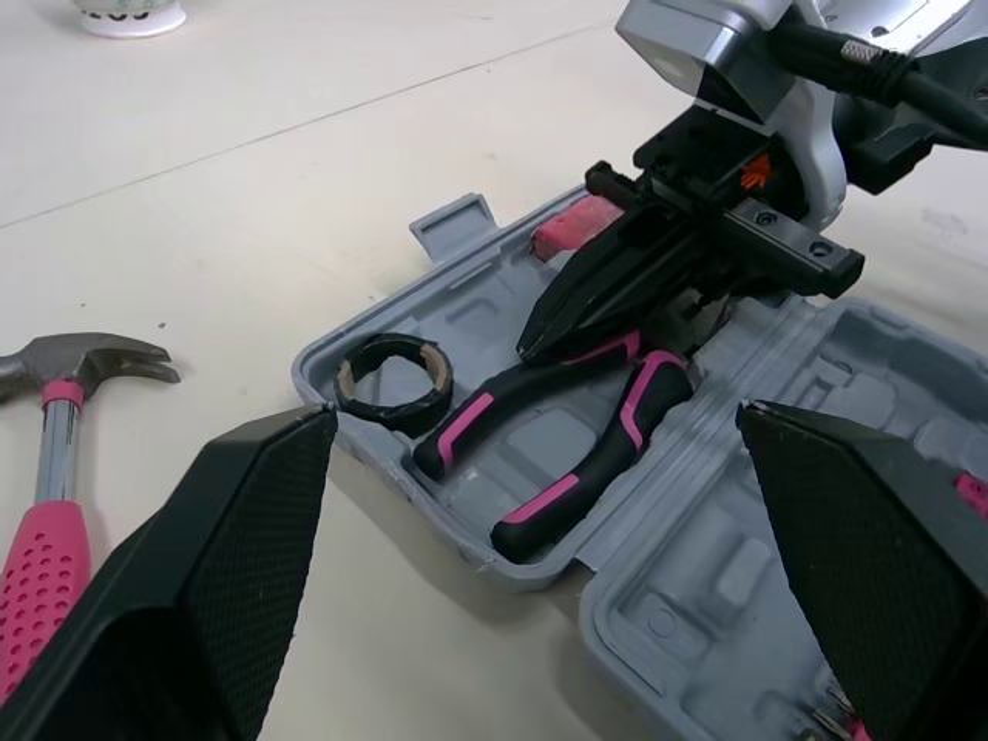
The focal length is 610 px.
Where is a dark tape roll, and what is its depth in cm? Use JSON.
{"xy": [412, 417], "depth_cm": 20.3}
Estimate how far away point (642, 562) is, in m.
0.169
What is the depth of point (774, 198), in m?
0.206
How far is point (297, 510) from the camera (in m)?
0.083
